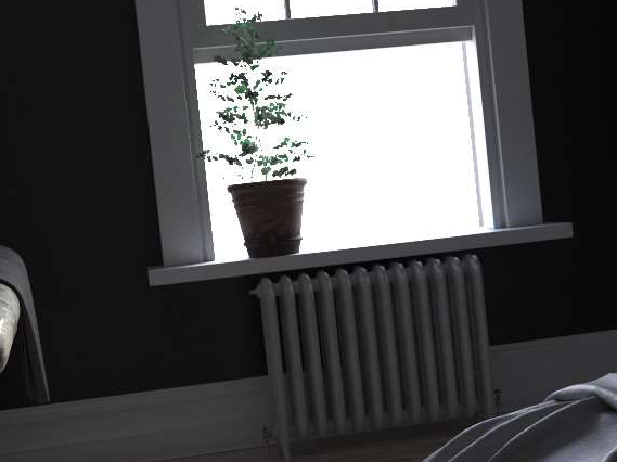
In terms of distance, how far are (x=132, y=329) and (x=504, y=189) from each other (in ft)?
6.24

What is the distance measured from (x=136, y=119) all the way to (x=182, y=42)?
0.42 m

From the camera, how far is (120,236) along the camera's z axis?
4.49m

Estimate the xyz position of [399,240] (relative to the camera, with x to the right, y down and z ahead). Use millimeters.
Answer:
(431, 43, 4585)

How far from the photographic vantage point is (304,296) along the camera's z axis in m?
4.28

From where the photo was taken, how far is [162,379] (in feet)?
14.9

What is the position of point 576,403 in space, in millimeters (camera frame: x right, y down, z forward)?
(564, 365, 2055)

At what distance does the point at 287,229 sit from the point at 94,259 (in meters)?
0.93

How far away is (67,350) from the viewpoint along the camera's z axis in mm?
4464

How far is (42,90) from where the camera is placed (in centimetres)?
441

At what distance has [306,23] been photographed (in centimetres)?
450

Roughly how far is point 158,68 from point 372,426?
190cm

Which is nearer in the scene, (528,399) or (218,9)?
(218,9)

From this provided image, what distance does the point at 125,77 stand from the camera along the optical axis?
14.7 ft

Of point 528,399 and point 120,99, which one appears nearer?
point 120,99

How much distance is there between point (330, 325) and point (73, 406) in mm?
1271

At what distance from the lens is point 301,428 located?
4.28m

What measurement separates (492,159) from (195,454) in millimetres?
2004

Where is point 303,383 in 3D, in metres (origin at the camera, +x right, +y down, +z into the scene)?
(-0.03, 0.68, 4.28)

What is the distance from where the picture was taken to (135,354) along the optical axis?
4.52m
